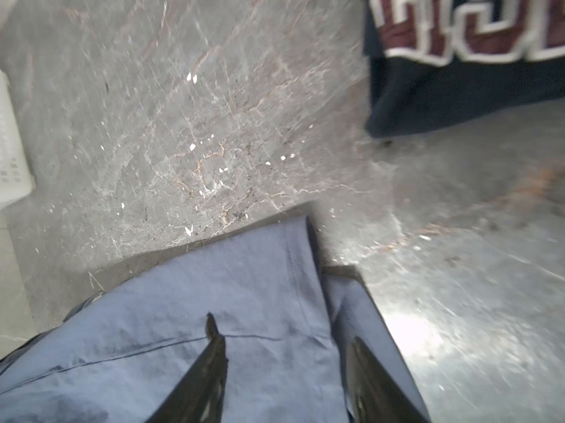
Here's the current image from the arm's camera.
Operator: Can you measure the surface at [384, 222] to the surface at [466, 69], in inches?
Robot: about 3.1 in
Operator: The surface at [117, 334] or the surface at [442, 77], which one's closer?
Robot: the surface at [442, 77]
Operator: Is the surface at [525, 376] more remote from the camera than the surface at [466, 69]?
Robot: yes
